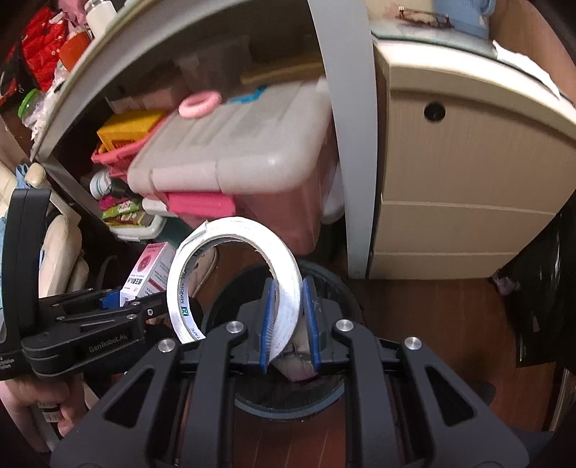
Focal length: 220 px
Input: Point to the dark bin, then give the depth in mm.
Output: <323, 280>, 364 mm
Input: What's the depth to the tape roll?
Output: 383 mm
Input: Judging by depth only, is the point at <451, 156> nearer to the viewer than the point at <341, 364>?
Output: No
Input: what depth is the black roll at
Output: I'd need a view that shows the black roll, and this one doesn't.
